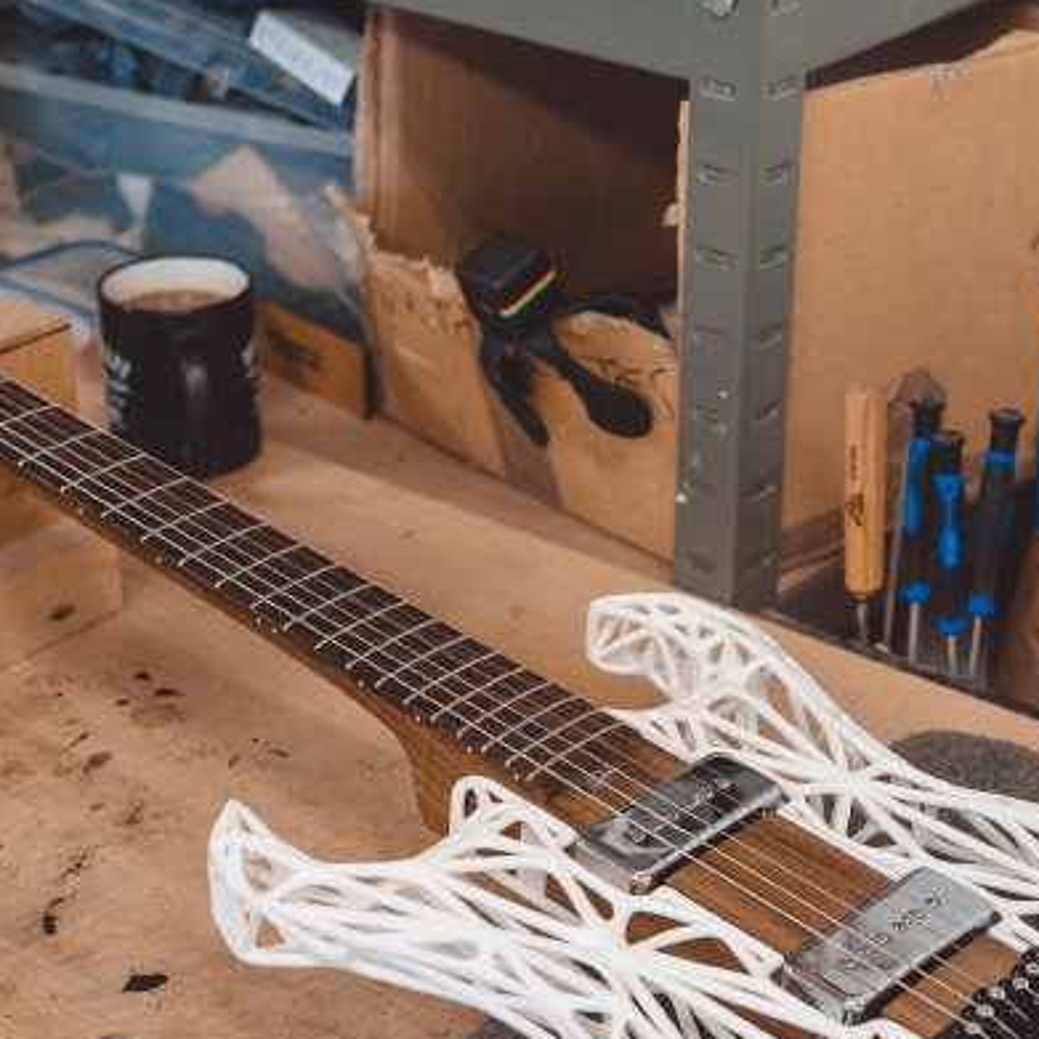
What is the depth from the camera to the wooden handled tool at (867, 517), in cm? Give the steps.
Edge pixels: (866, 388), (864, 645)
Actual size parallel to the image plane ≈ 11.6 cm
Size in the image = √((866 − 864)² + (645 − 388)²) = 257 px
Focal length ≈ 2460 px
Depth = focal length × actual size / size in the image = 2460 × 11.6 / 257 = 111.0 cm
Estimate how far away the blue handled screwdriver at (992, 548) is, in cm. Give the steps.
Edge pixels: (1003, 407), (982, 689)
Actual size parallel to the image plane ≈ 12.6 cm
Size in the image = √((1003 − 982)² + (689 − 407)²) = 283 px
Depth = focal length × actual size / size in the image = 2460 × 12.6 / 283 = 109.5 cm
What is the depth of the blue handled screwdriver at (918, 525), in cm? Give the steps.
Edge pixels: (930, 388), (905, 659)
Actual size parallel to the image plane ≈ 12.4 cm
Size in the image = √((930 − 905)² + (659 − 388)²) = 272 px
Depth = focal length × actual size / size in the image = 2460 × 12.4 / 272 = 112.1 cm
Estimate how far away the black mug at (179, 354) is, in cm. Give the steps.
Edge pixels: (201, 256), (201, 482)
Actual size parallel to the image plane ≈ 11.2 cm
Size in the image = 482 − 256 = 226 px
Depth = focal length × actual size / size in the image = 2460 × 11.2 / 226 = 121.9 cm
